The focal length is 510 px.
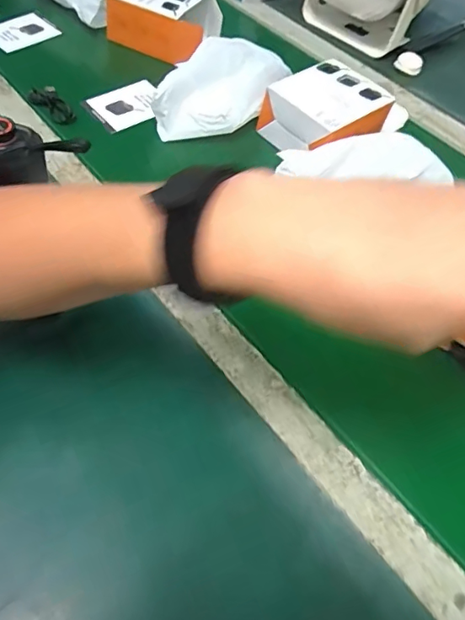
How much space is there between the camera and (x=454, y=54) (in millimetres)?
762

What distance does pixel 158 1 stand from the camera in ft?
2.112

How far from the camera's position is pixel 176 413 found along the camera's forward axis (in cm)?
39.3

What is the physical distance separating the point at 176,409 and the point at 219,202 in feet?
0.729

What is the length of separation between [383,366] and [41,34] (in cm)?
63.8

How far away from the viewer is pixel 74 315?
16.04 inches

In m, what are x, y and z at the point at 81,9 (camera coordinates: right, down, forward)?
(-0.211, -0.419, 0.657)

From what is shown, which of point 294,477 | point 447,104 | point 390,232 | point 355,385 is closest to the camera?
point 390,232

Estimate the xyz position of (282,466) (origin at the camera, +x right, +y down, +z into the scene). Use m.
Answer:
(0.033, 0.110, 0.379)

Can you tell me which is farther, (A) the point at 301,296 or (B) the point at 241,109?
(B) the point at 241,109

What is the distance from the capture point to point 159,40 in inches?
25.56

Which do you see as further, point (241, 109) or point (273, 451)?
point (241, 109)

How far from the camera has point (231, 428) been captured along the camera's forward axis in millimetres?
390

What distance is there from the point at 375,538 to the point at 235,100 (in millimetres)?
467

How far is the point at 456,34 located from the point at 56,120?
612 mm

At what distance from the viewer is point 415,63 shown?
0.732 meters

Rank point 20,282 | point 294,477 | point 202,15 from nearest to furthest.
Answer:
point 20,282 → point 294,477 → point 202,15

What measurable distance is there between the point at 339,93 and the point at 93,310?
38.1 centimetres

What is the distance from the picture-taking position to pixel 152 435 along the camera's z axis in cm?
38.6

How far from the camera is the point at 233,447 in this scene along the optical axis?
385 millimetres

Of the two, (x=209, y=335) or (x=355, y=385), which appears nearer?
(x=209, y=335)

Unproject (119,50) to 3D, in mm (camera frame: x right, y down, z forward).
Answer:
(-163, -372, 688)

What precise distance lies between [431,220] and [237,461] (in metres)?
0.248
